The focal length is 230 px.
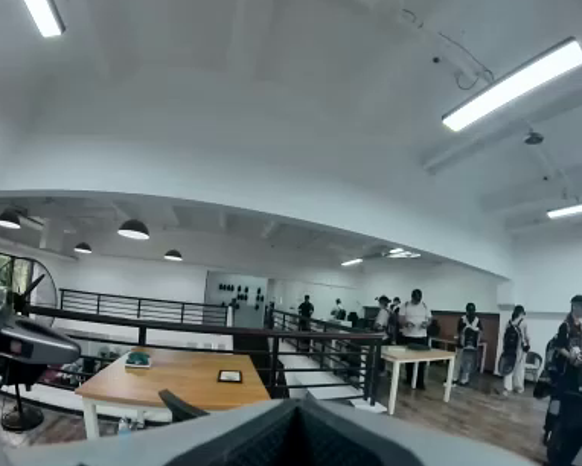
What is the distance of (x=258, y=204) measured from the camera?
245.8cm

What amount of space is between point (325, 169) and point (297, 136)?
54.5cm

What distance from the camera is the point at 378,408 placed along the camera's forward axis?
217.0 cm

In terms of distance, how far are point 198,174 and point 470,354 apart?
5.280 metres

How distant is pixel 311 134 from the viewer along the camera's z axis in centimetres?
298.0

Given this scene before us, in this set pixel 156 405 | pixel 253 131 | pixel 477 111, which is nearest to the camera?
pixel 156 405

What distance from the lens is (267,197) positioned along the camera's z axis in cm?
252.2

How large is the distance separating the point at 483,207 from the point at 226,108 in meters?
4.773

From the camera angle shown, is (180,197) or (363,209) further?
(363,209)

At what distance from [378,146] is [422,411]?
12.428ft

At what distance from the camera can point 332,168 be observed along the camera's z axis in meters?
2.936

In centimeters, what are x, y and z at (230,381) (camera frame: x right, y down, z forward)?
(-40.2, 93.2, 125.1)

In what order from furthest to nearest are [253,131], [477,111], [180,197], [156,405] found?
[253,131]
[180,197]
[477,111]
[156,405]

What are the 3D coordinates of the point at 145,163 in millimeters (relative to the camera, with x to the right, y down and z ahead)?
(-1503, -778, 2244)

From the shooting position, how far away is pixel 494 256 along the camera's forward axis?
141.66 inches

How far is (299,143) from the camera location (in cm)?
288.3

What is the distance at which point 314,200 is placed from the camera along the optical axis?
2.696 meters

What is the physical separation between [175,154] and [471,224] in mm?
4656

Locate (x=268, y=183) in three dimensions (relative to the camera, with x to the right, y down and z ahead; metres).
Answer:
(-0.242, -0.548, 2.583)

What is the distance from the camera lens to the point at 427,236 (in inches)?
122.04

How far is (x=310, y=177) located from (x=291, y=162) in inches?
10.98

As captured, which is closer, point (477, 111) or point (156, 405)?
point (156, 405)

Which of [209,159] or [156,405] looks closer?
[156,405]
